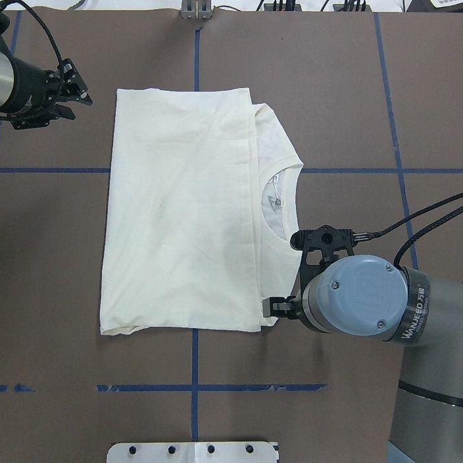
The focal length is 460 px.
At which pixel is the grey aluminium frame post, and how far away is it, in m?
(196, 4), 0.994 m
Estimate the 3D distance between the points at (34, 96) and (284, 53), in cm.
59.3
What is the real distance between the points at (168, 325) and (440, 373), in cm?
45.5
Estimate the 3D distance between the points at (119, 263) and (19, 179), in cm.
27.2
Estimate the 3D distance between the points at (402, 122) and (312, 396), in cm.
57.2
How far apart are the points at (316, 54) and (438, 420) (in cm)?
79.7
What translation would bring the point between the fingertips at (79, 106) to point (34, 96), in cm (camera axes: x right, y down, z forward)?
-1.9, 2.4, -14.8
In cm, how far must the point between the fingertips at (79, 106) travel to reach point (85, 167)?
16.2
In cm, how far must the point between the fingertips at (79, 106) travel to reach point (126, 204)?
19.4
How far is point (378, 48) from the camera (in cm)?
101.6
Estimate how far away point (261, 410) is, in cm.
74.5
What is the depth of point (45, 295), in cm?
80.9
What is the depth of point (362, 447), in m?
0.729
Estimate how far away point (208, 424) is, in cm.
73.8
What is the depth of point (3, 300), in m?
0.806
